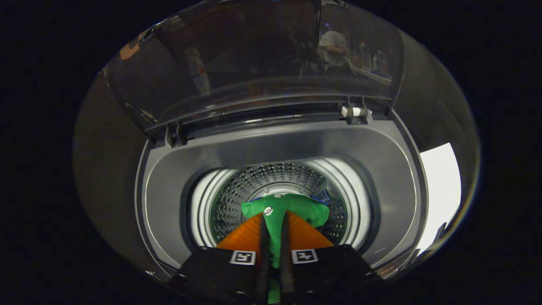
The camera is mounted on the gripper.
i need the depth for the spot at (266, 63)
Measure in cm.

That's 13.7 centimeters.

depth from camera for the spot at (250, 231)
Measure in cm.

It's 9.5 centimeters away.

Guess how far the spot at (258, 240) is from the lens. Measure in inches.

About 3.3 inches from the camera.

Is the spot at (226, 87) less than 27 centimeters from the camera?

yes

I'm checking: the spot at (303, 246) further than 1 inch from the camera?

yes

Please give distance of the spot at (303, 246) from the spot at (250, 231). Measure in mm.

My estimate is 46 millimeters.

